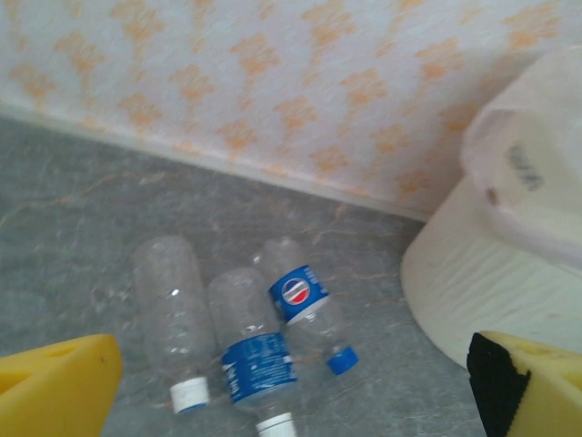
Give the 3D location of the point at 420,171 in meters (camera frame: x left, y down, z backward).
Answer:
(-0.209, -0.074, -0.557)

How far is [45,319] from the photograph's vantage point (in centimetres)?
34.3

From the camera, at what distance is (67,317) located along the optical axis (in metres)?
0.35

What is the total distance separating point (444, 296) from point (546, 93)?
0.23 meters

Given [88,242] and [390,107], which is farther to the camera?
[390,107]

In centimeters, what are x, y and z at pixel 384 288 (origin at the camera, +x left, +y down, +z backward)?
(-13.0, 9.2, -47.6)

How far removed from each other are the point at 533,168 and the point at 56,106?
589mm

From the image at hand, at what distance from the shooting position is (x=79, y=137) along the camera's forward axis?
49.3 centimetres

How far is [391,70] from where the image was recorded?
0.44 m

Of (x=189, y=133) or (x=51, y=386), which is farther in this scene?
(x=189, y=133)

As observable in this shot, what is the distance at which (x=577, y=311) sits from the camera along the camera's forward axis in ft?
0.98

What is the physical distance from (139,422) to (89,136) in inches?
15.36

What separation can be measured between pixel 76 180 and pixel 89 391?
435 millimetres

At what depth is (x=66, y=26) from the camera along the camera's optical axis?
42.5 centimetres

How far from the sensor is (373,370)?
402 millimetres

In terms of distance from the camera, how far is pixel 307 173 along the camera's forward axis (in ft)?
1.88

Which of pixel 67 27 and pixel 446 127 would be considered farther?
pixel 446 127

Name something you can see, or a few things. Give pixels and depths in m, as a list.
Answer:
- blue cap (343, 361): 0.359 m
